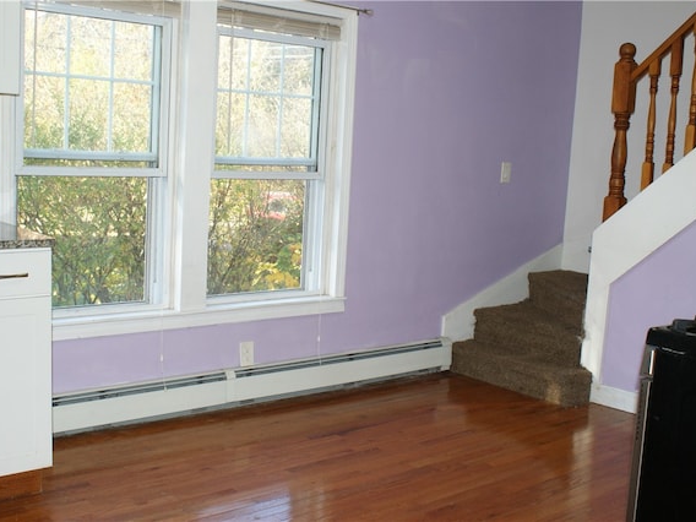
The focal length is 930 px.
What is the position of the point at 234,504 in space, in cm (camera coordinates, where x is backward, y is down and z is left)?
(-332, 87, 41)

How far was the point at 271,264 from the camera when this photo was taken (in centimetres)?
472

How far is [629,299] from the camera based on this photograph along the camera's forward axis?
4.79 m

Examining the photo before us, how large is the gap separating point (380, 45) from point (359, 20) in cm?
20

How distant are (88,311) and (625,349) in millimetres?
2701

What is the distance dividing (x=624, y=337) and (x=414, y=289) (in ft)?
3.82

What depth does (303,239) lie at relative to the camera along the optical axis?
15.9 ft

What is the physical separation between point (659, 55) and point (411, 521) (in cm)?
276

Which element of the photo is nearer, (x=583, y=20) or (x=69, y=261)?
(x=69, y=261)

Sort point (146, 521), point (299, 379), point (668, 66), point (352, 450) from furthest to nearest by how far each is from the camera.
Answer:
point (668, 66) → point (299, 379) → point (352, 450) → point (146, 521)

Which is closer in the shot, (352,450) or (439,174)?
(352,450)

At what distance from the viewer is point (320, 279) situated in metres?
4.87

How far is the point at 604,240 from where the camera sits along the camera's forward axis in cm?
484

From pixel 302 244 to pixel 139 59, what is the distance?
1.31 meters

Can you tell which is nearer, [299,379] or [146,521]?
[146,521]

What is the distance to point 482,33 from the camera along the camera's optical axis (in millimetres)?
5328

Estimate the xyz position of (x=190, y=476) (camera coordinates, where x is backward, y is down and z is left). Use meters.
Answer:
(-3.56, 0.83, 0.61)

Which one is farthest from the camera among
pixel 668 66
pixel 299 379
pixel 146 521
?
pixel 668 66

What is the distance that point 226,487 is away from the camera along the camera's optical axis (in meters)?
3.48

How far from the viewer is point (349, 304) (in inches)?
195

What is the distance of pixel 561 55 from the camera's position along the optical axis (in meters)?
5.82

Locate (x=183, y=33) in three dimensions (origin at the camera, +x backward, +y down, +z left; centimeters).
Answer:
(-409, -101, 73)

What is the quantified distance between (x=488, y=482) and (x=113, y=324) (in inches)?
67.9
